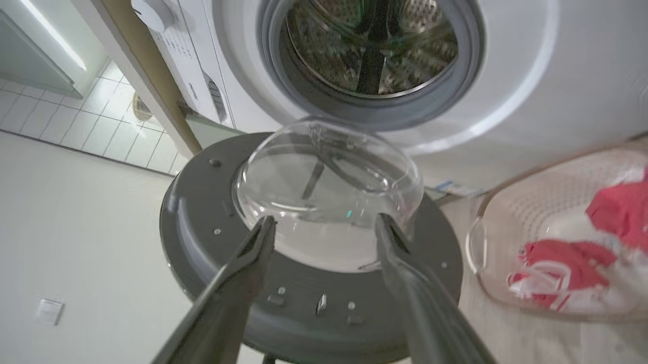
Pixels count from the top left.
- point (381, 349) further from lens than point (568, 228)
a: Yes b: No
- b
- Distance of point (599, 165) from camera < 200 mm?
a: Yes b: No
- b
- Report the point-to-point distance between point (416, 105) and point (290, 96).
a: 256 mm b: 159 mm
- a
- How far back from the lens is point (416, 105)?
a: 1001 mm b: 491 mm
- b
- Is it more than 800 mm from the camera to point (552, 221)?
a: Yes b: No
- b
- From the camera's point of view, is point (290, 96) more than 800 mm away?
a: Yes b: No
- b
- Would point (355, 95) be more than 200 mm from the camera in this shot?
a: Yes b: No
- a
